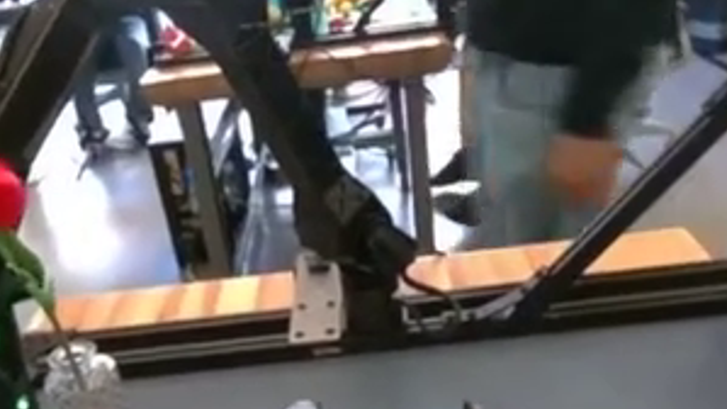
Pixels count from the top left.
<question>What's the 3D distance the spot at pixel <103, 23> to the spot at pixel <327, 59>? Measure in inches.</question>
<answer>58.8 in</answer>
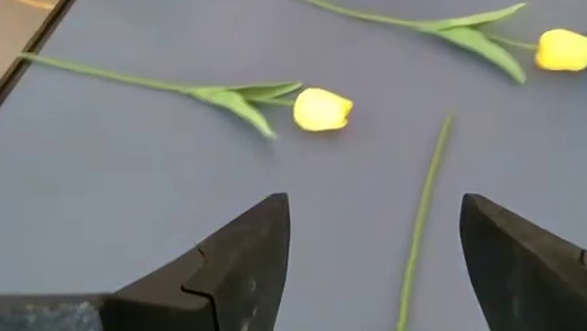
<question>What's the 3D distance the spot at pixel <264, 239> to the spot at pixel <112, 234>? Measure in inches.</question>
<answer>10.8 in</answer>
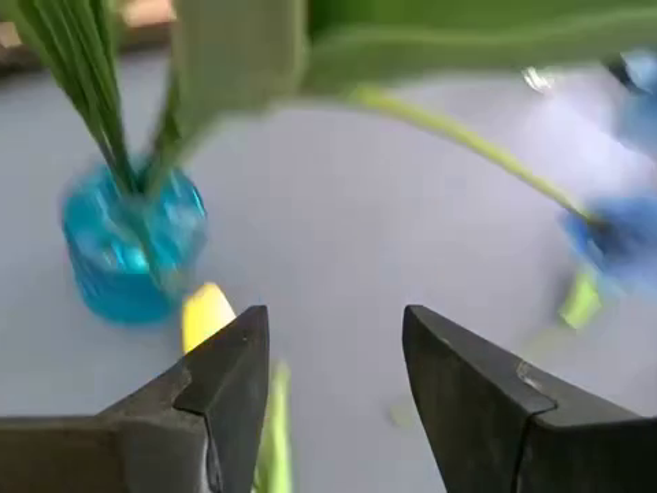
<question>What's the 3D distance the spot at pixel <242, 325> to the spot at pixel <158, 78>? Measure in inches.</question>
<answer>11.8 in</answer>
